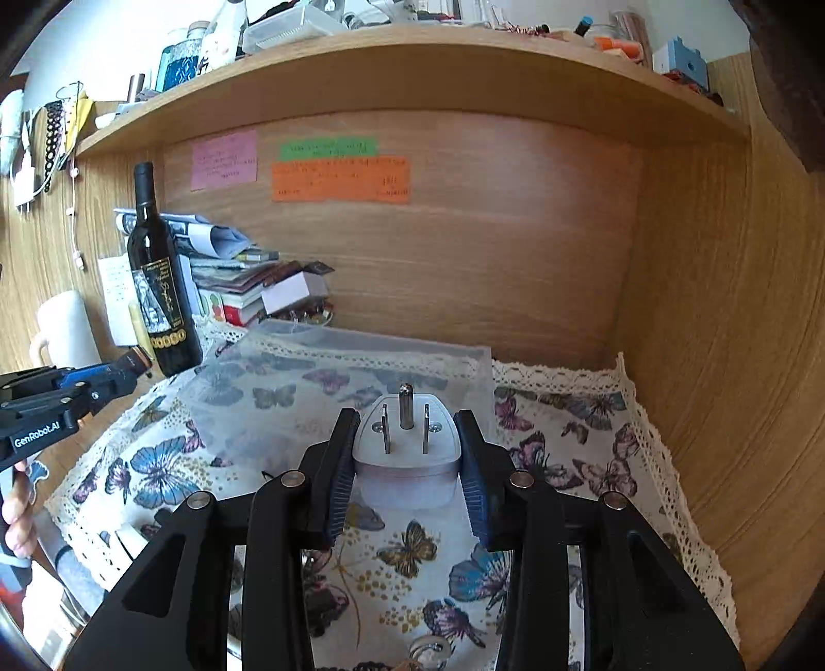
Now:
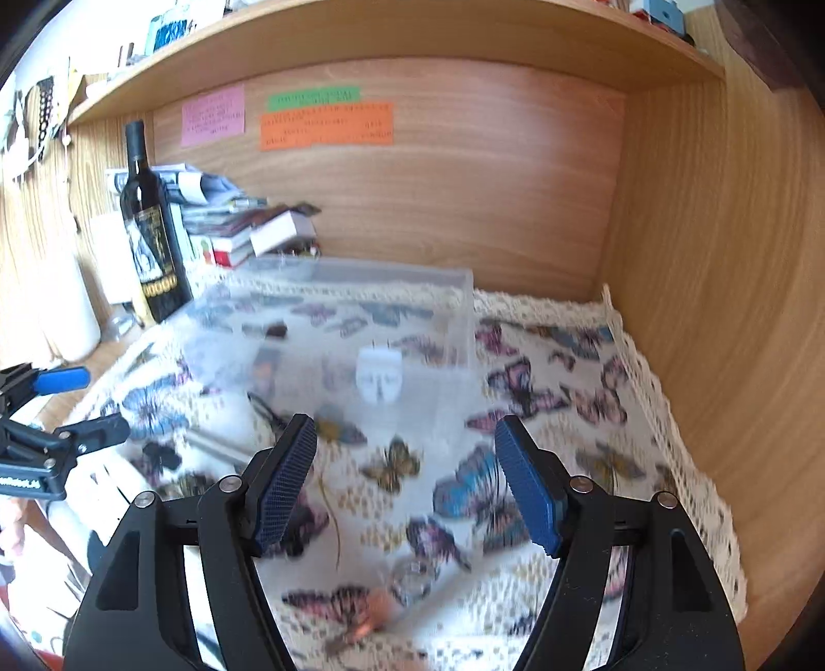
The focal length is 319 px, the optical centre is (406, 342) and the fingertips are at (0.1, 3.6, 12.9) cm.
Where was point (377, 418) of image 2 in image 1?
[394, 503]
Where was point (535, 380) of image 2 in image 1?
[549, 456]
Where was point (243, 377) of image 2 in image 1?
[255, 449]
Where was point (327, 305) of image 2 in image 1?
[340, 372]
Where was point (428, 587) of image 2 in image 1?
[444, 662]
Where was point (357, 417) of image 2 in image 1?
[374, 501]
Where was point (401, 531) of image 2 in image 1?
[418, 612]
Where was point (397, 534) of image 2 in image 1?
[415, 615]
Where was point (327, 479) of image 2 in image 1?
[346, 564]
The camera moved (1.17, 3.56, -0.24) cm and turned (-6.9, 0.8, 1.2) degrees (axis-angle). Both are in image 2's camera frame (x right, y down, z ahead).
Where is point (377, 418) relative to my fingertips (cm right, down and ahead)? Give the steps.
Match in image 1: (394, 503)
Lens distortion: too large to triangulate
Depth by eye ≈ 22.5 cm
Right of the camera = (x - centre x) · depth / focal length = (377 - 406) · 22.5 / 319 = -2.0 cm
Down from the camera = (y - centre y) · depth / focal length = (418 - 342) · 22.5 / 319 = 5.4 cm
From the fingertips = (right, down, depth) - fingertips = (-2.0, 5.4, 22.5) - (0.1, 3.6, 12.9) = (-2.1, 1.8, 9.6) cm
Between the fingers? no
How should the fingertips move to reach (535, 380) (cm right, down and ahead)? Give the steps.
Match in image 1: (549, 456)
Lens distortion: too large to triangulate
Depth by eye ≈ 27.3 cm
Right of the camera ≈ 11.8 cm
Down from the camera ≈ 3.5 cm
From the fingertips = (right, down, depth) - fingertips = (11.8, 3.5, 27.3) - (0.1, 3.6, 12.9) = (11.7, -0.1, 14.4) cm
Between the fingers? no
